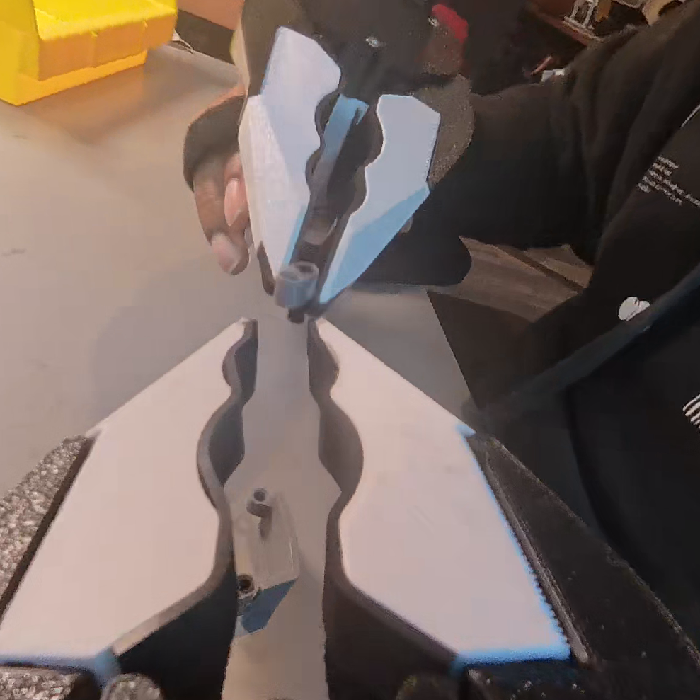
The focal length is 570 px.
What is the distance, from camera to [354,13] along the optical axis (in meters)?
0.22

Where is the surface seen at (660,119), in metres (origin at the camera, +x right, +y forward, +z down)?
(0.163, 0.335, -0.121)

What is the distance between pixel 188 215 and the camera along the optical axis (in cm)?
36.2

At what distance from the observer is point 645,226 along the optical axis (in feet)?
0.93

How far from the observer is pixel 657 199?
0.28 m

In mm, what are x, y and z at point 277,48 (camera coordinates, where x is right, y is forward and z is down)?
(-25, 193, -98)

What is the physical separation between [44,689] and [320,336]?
0.09 m

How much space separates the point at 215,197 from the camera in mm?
208

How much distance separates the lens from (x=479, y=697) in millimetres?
61

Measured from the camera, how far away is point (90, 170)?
13.88 inches

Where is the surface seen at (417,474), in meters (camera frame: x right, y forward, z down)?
(0.010, 0.089, 0.020)

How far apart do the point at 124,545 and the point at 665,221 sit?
0.28 metres

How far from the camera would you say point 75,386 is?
8.78 inches

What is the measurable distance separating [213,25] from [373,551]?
67.4 cm

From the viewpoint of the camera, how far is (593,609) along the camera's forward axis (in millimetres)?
70
